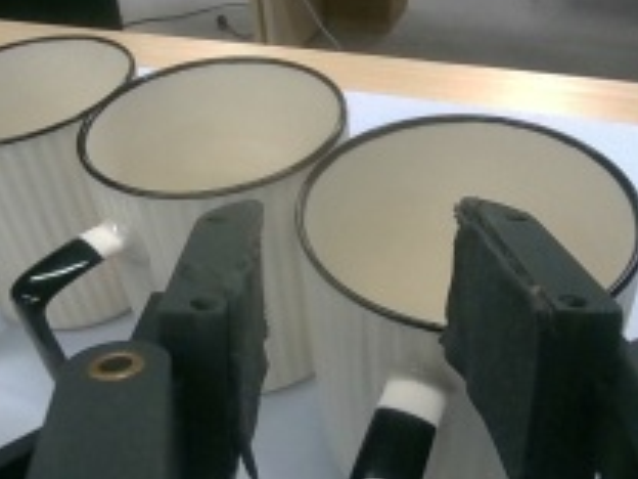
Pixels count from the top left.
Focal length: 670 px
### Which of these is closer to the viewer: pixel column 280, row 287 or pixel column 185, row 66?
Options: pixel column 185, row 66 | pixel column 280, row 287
pixel column 280, row 287

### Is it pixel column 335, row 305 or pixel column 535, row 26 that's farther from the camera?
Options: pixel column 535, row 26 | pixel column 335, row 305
pixel column 535, row 26

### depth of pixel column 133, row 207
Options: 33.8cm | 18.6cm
18.6cm

